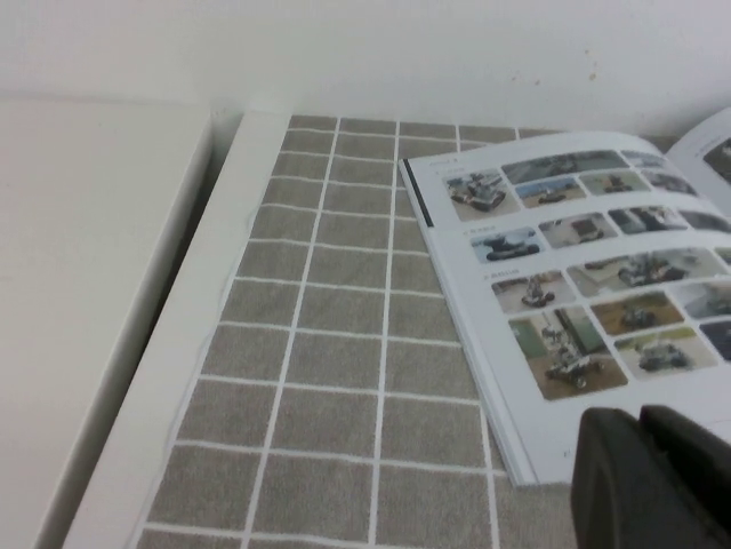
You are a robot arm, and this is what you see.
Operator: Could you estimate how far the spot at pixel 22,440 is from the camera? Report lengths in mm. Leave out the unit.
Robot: 302
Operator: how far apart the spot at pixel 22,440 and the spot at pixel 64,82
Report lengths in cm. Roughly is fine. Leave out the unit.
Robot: 36
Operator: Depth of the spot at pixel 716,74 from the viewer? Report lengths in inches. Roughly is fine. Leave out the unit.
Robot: 21
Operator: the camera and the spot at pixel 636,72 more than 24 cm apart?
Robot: Yes
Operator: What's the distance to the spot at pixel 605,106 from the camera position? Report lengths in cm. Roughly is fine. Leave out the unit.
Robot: 56
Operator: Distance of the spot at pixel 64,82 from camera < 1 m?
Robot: Yes
